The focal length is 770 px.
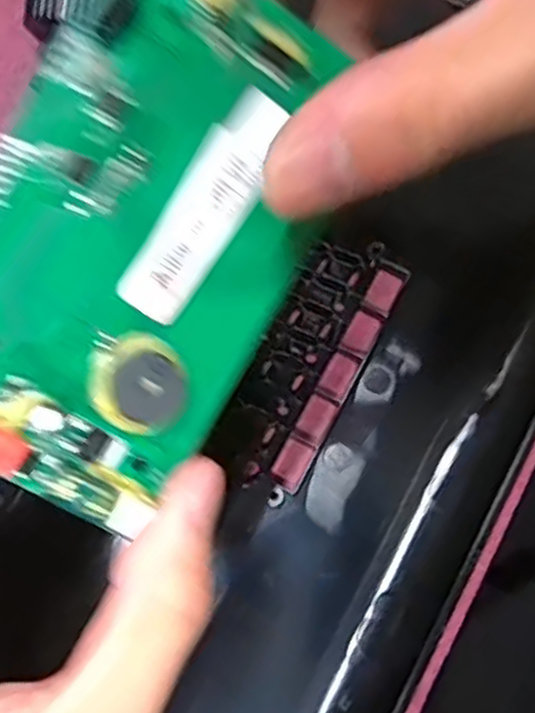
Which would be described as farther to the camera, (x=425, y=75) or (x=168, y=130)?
(x=168, y=130)

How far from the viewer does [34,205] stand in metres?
0.145

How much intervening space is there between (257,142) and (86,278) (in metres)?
0.044

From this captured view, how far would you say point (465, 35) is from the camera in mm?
129

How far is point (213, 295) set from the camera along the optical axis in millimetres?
155

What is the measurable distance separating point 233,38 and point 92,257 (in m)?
0.051

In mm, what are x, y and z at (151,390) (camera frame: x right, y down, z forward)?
(-22, 6, 145)

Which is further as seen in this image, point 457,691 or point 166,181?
point 457,691

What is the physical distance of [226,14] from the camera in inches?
6.09

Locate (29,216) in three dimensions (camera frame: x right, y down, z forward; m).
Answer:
(-0.045, -0.026, 0.145)

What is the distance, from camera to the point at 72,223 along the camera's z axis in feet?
0.483

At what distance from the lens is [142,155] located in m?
0.150

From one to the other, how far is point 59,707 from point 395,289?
0.168 m

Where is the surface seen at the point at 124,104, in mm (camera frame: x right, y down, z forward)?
(-28, -48, 149)

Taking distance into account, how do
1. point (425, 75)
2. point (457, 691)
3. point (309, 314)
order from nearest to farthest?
1. point (425, 75)
2. point (309, 314)
3. point (457, 691)

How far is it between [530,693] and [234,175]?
1.123ft

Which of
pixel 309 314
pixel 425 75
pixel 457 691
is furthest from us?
pixel 457 691

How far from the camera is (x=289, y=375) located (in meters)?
0.239

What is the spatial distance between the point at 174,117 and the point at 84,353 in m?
0.049

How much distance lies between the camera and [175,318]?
0.153 meters

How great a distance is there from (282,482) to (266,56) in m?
0.125

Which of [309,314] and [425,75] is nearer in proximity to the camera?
[425,75]

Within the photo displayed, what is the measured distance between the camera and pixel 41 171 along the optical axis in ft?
0.477
